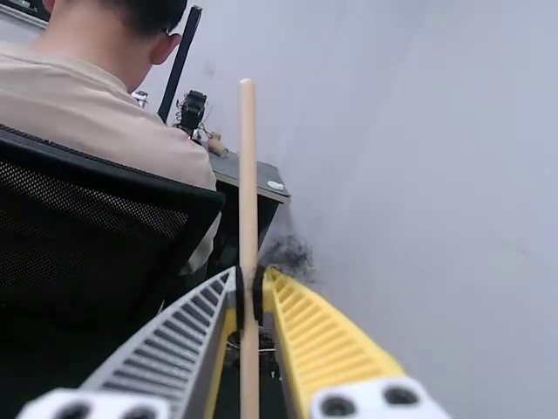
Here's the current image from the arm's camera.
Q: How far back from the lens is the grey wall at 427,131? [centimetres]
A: 137.8 cm
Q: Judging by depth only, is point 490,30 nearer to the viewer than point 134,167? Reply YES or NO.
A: NO
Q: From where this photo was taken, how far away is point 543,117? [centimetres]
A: 95.1 cm
